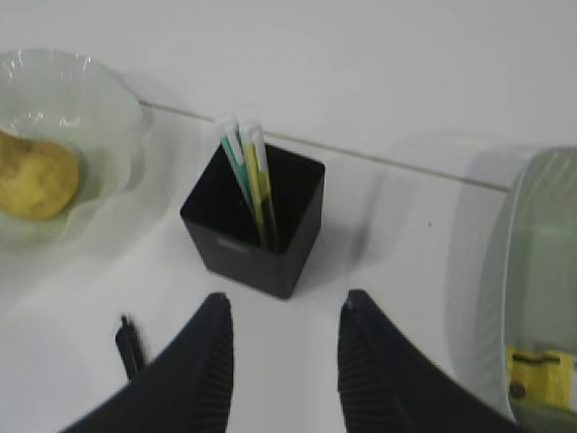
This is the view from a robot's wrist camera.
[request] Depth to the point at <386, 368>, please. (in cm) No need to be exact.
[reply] 8cm.
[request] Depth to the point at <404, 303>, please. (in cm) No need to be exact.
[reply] 39cm.
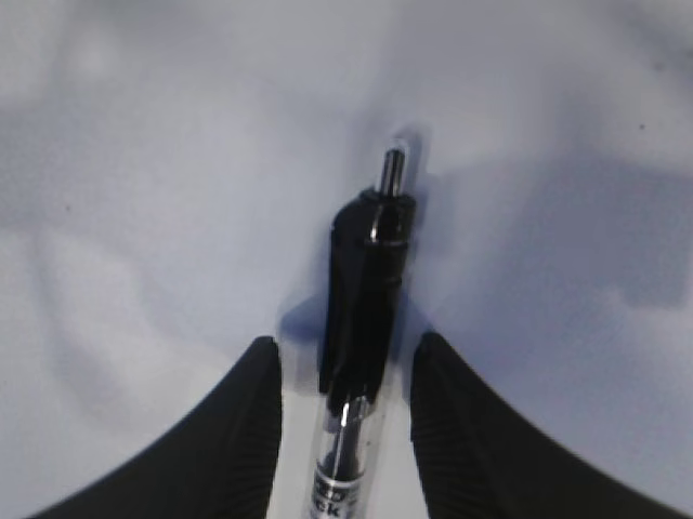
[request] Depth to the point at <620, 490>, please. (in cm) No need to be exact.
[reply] 6cm.
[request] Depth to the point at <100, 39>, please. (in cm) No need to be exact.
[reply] 11cm.
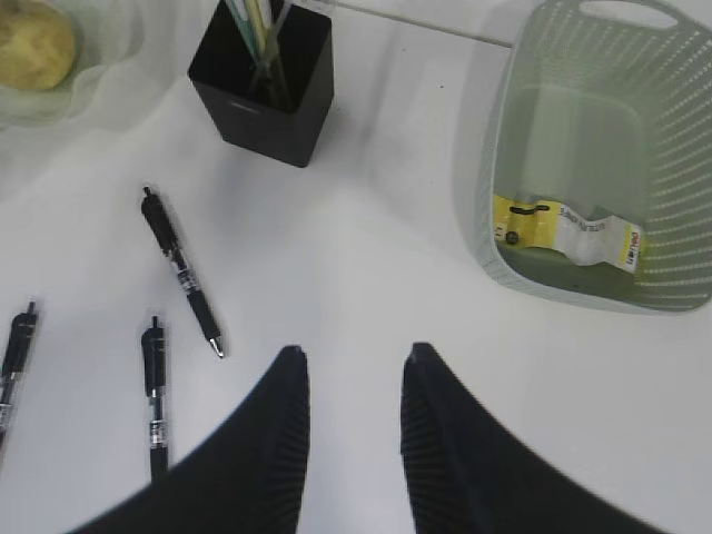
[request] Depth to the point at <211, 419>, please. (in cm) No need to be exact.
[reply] 40cm.
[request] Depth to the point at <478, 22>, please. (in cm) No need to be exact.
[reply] 48cm.
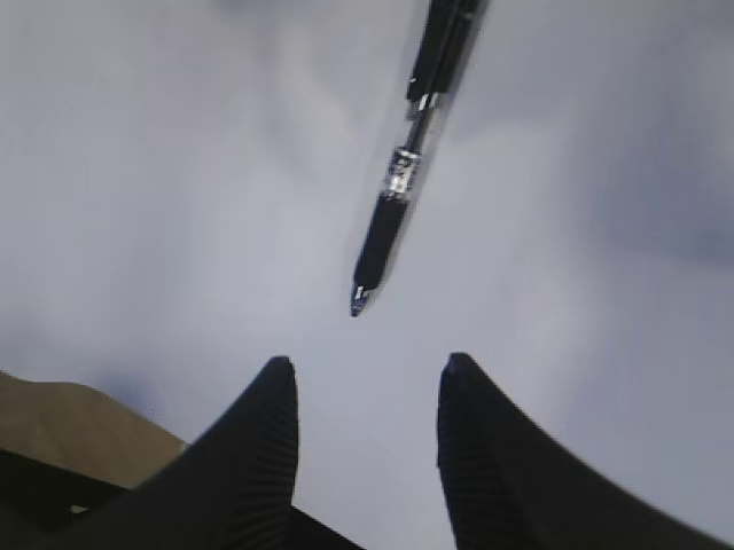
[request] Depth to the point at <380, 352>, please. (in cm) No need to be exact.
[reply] 25cm.
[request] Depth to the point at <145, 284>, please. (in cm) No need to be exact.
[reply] 28cm.
